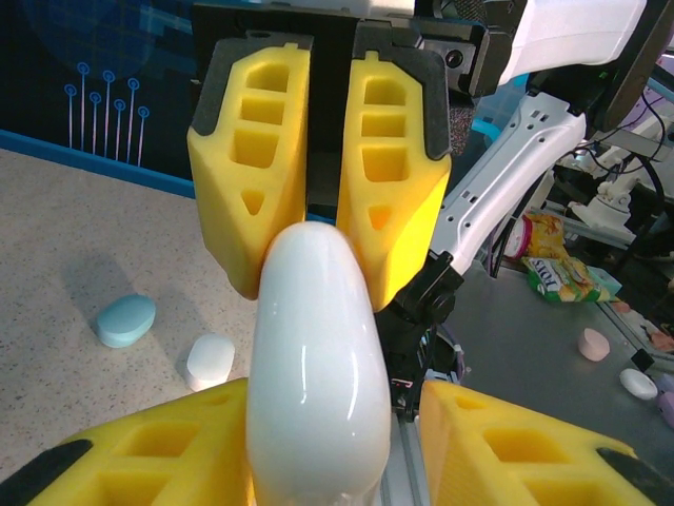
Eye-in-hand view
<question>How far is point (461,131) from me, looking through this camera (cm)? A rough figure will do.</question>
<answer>15 cm</answer>
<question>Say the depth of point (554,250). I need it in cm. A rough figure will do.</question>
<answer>84 cm</answer>
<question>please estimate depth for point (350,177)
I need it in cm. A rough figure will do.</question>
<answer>9 cm</answer>
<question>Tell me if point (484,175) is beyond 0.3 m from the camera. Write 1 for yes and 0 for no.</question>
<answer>1</answer>
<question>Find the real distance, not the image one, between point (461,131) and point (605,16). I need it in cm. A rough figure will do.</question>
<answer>27 cm</answer>
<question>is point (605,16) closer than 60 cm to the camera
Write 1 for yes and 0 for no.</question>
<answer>1</answer>
